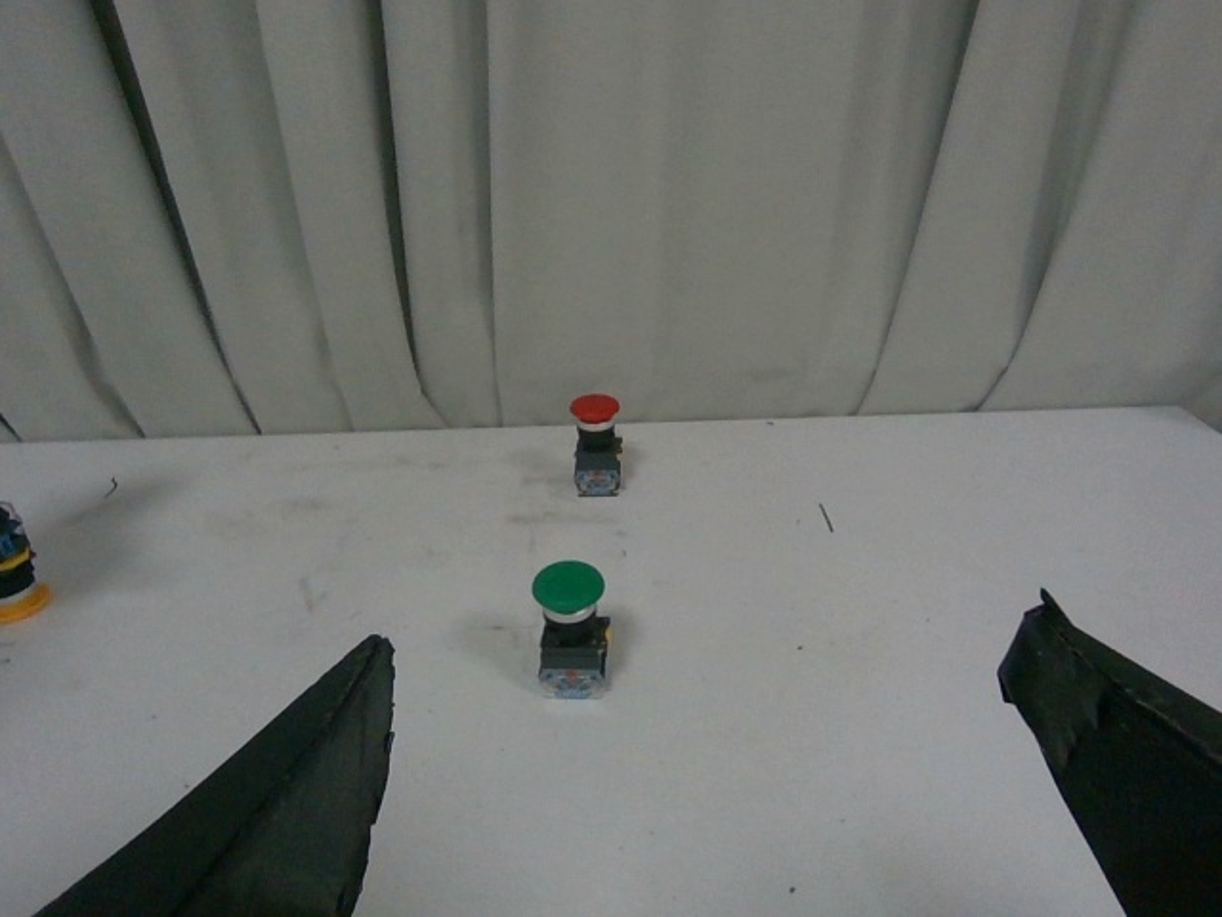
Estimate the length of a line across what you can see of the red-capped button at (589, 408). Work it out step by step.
Real size ≈ 3.6 cm
Endpoints: (571, 408), (619, 408)
Apparent size = 619 - 571 = 48 px
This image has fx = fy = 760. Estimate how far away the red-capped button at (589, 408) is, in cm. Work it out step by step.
Distance from the camera = focal length × real size / apparent size = 760 × 3.6 / 48 = 57.0 cm
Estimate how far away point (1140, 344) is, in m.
0.678
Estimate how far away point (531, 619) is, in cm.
48.8
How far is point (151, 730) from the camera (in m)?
0.421
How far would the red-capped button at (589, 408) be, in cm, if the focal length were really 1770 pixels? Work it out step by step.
Distance from the camera = focal length × real size / apparent size = 1770 × 3.6 / 48 = 132.8 cm
